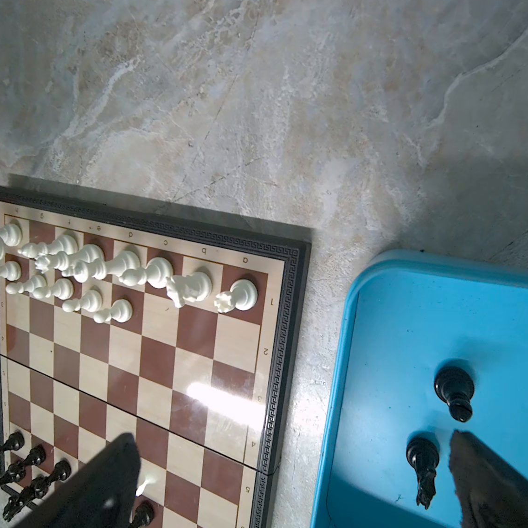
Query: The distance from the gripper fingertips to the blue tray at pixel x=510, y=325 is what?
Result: The gap is 13.6 centimeters.
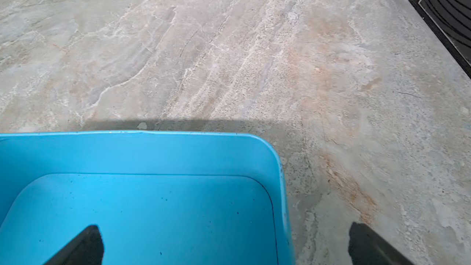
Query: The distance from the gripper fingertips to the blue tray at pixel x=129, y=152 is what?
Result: The gap is 9.0 centimeters.
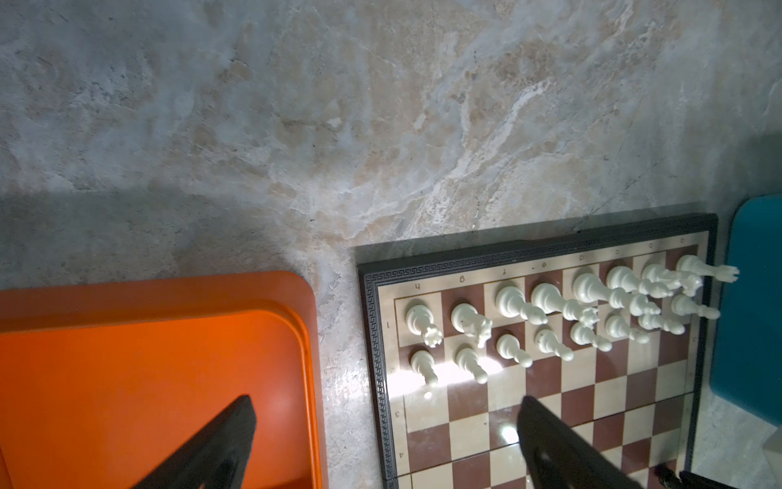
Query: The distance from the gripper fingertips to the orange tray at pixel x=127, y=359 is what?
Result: The gap is 17.0 centimeters.
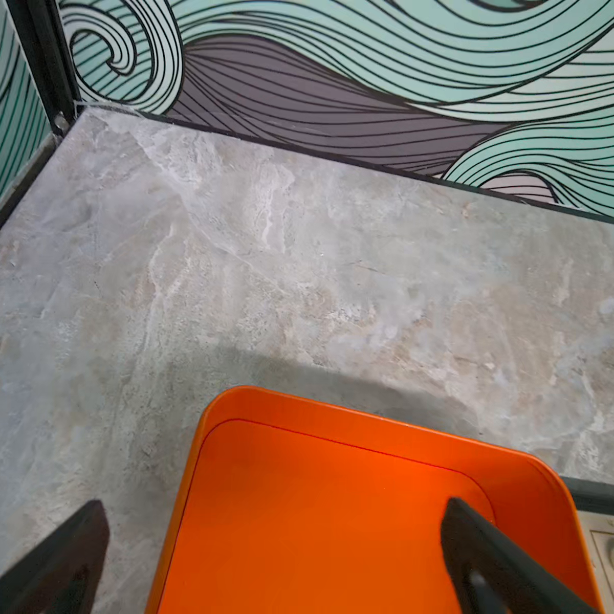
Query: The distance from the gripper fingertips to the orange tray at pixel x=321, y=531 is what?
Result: The gap is 11.8 centimeters.
